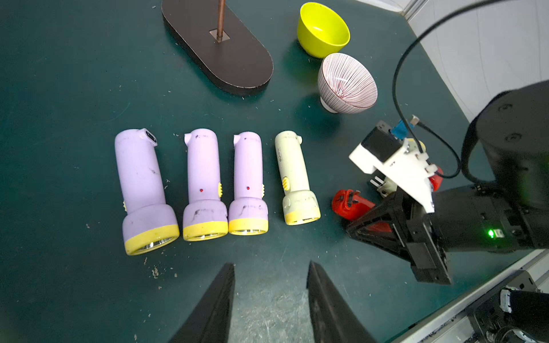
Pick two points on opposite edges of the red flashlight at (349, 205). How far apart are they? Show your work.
Actual size ≈ 3.9 cm
Edges: (341, 217), (359, 194)
Size in pixels = sqrt((359 - 341)^2 + (217 - 194)^2) = 29 px
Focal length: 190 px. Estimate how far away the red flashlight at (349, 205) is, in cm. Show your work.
Distance = focal length * actual size / size in pixels = 190 * 3.9 / 29 = 25.6 cm
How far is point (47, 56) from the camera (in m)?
0.236
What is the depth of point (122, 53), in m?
0.270
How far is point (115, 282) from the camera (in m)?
0.183
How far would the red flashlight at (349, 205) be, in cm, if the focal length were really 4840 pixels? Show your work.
Distance = focal length * actual size / size in pixels = 4840 * 3.9 / 29 = 650.9 cm
